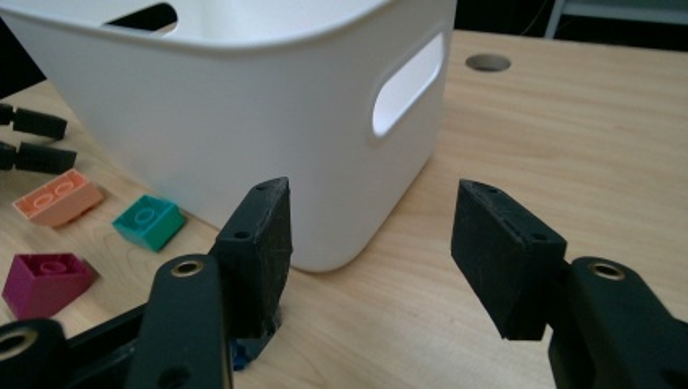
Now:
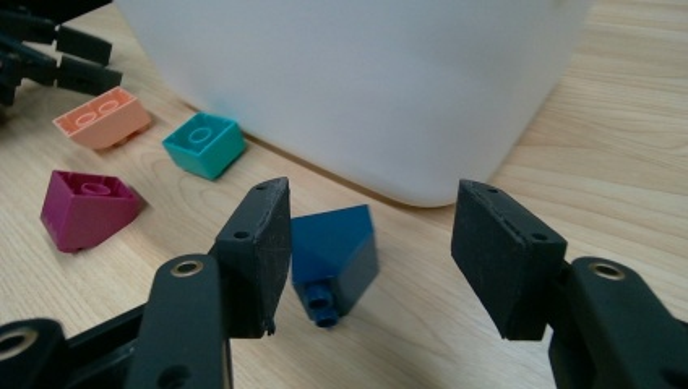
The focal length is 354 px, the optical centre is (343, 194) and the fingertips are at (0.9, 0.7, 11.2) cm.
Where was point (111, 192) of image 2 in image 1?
[66, 268]
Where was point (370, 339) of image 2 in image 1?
[271, 378]
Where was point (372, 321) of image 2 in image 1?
[273, 363]
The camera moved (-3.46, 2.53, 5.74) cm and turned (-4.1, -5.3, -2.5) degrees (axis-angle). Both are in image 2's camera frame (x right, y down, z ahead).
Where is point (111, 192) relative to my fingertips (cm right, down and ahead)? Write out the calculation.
Same point in image 1: (66, 268)
Lens distortion: small
Without the rotation = (66, 268) rotated by (4.1, 5.3, 2.5) degrees = (116, 228)
Disparity in y = 228 - 192 = 36 px
Pixels from centre = 228 - 194 = 34 px
Depth = (focal length · move down - pixels from centre · move ahead) / disparity = (354 · 2.53 - 34 · 5.74) / 36 = (895.62 - 195.16) / 36 = 700.46 / 36 = 19.5 cm
Right of the camera = (x - centre x) · depth / focal length = (111 - 343) · 19.5 / 354 = -12.8 cm
Down from the camera = (y - centre y) · depth / focal length = (192 - 194) · 19.5 / 354 = -0.1 cm
Offset = (right, down, depth) - fingertips = (-12.8, -0.1, 19.5) - (0.9, 0.7, 11.2) = (-13.7, -0.8, 8.3) cm
Between the fingers? no
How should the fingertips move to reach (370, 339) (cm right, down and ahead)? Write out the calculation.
Same point in image 1: (271, 378)
Lens distortion: small
Without the rotation = (271, 378) rotated by (4.1, 5.3, 2.5) degrees = (299, 342)
Disparity in x = 299 - 370 = -71 px
Pixels from centre = 299 - 343 = -44 px
Depth = (focal length · move right - pixels from centre · move ahead) / disparity = (354 · (-3.46) - (-44) · 5.74) / (-71) = (-1224.84 - (-252.56)) / (-71) = -972.28 / (-71) = 13.7 cm
Right of the camera = (x - centre x) · depth / focal length = (370 - 343) · 13.7 / 354 = 1.0 cm
Down from the camera = (y - centre y) · depth / focal length = (339 - 194) · 13.7 / 354 = 5.6 cm
Offset = (right, down, depth) - fingertips = (1.0, 5.6, 13.7) - (0.9, 0.7, 11.2) = (0.1, 4.9, 2.5) cm
Between the fingers? no
